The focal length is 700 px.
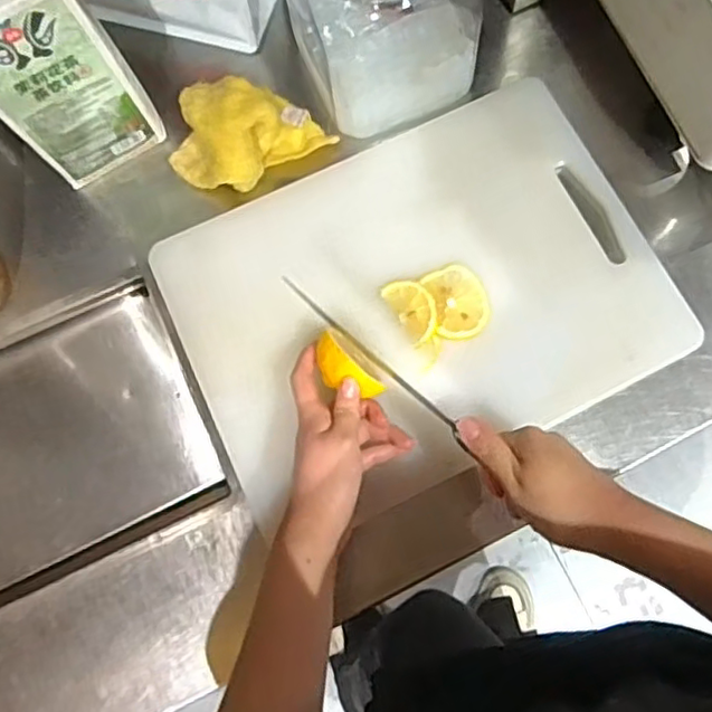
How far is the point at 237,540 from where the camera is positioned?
55.5 centimetres

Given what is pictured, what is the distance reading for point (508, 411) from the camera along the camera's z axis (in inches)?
21.86

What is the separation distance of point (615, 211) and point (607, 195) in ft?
0.055

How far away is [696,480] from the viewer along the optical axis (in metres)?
1.348

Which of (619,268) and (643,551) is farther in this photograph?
(619,268)

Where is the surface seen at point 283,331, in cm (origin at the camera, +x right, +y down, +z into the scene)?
(-5.9, -2.1, 58.2)

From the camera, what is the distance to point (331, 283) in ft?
1.945

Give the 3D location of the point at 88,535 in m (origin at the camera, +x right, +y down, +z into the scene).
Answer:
(-0.216, 0.145, 0.597)

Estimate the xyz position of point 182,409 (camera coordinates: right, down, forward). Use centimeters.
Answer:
(-14.8, 4.5, 62.0)

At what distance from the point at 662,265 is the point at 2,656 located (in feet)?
1.963

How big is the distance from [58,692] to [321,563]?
24.7cm

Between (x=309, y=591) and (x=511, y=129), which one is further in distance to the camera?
(x=511, y=129)

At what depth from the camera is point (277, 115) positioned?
2.009ft

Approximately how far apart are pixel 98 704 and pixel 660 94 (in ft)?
2.111

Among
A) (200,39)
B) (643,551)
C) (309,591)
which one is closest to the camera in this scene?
(643,551)

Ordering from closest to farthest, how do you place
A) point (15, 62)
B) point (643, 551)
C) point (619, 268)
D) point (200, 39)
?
point (643, 551) < point (15, 62) < point (619, 268) < point (200, 39)

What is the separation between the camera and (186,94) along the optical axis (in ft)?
2.031

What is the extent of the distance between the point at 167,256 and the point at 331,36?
229mm

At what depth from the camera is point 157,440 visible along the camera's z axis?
0.617m

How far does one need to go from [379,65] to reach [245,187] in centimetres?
16.1

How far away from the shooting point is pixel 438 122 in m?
0.598

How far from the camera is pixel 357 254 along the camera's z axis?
59.3cm
